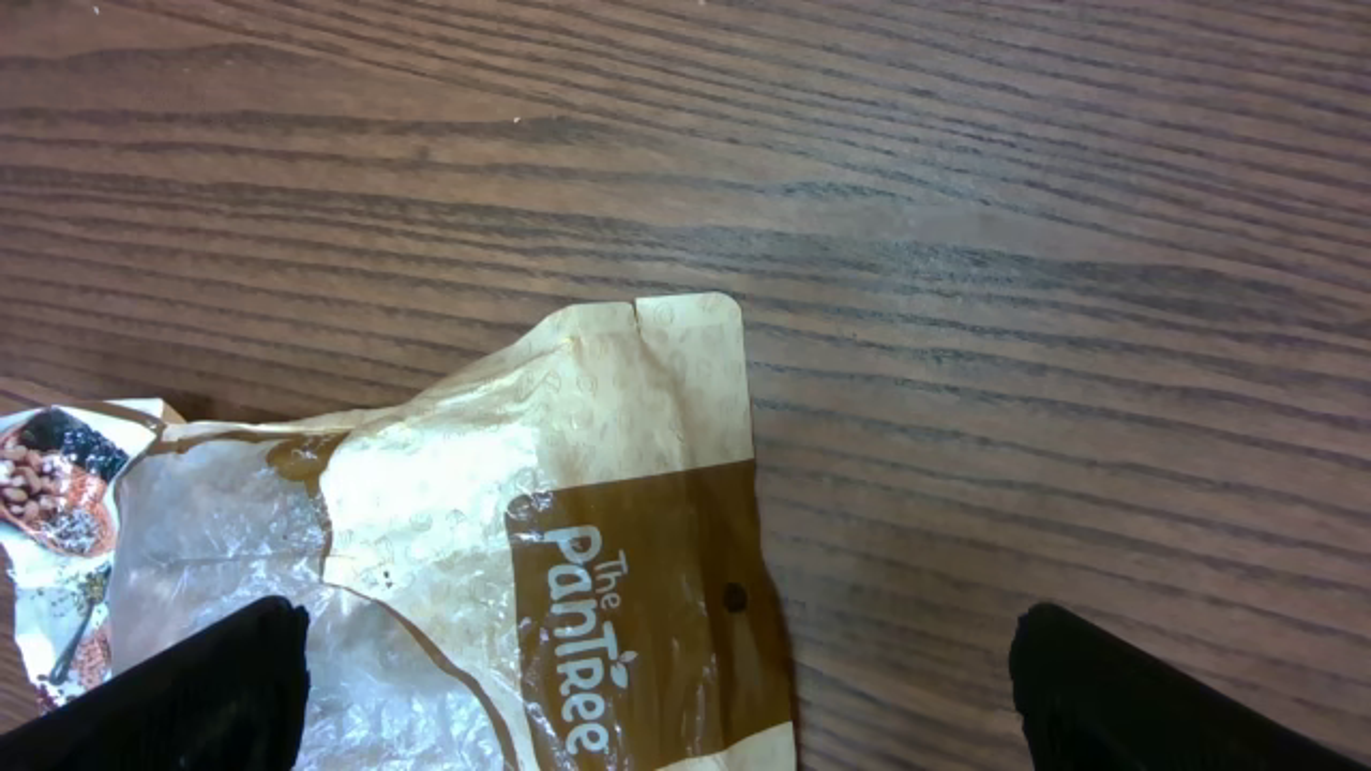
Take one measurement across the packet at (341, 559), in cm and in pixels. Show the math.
Actual size ≈ 17.4 cm
Opposite edges: (111, 576), (756, 530)
Size in the image = √((756 − 111)² + (576 − 530)²) = 647 px
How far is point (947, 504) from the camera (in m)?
0.174
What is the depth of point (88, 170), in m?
0.212
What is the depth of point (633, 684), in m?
0.160
